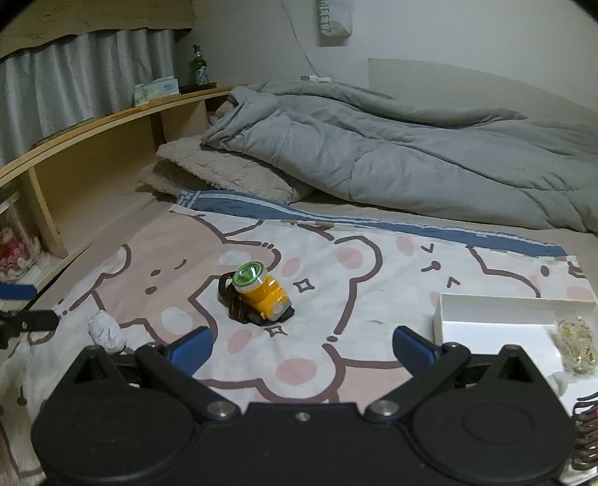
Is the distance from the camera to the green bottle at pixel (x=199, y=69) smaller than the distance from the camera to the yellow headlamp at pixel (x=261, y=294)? No
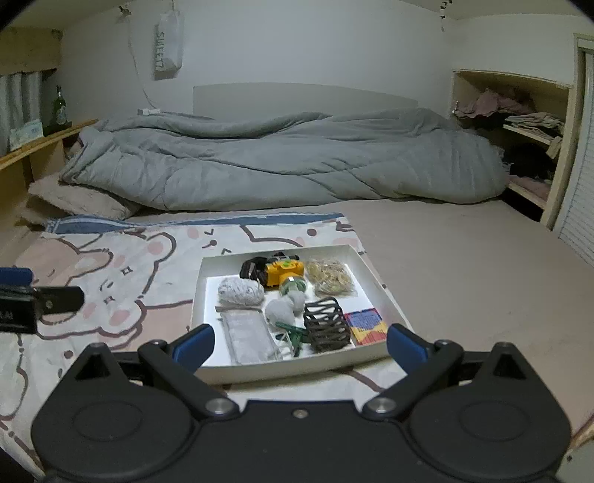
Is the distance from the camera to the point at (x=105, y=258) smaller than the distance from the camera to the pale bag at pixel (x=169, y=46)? Yes
